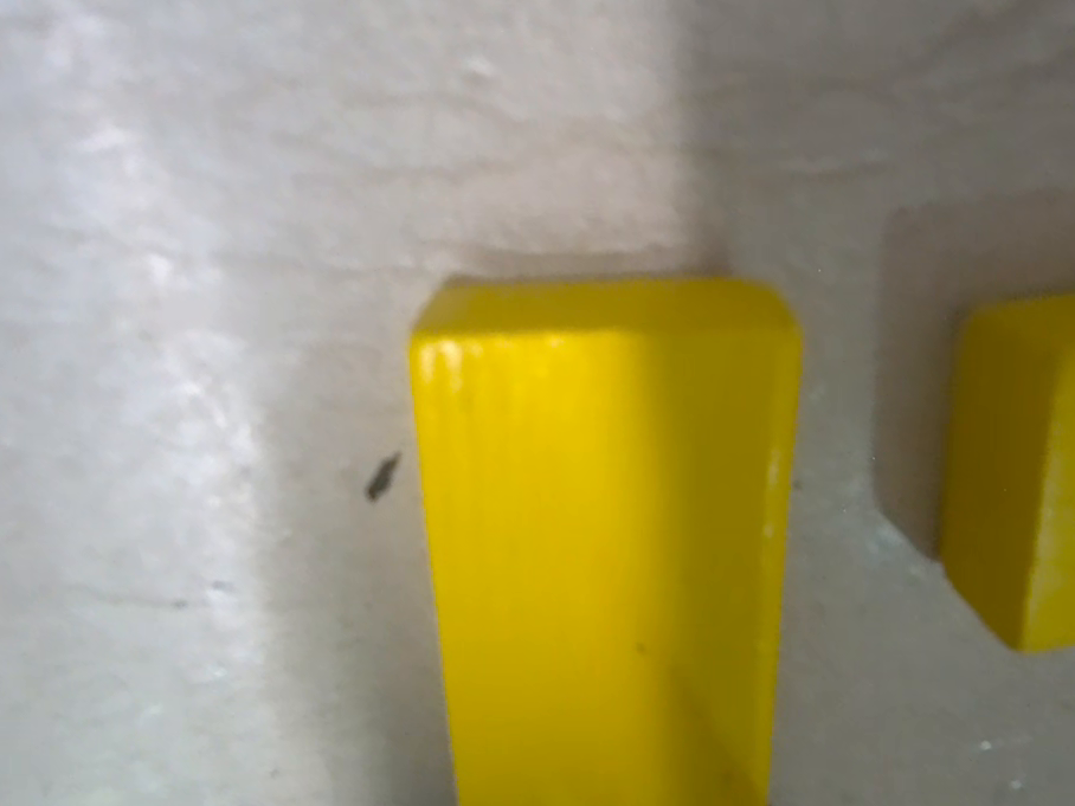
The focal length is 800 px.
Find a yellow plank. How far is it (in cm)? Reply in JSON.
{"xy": [625, 603], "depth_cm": 6.8}
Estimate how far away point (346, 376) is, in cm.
7.2
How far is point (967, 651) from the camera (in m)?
0.096
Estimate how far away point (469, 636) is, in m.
0.069
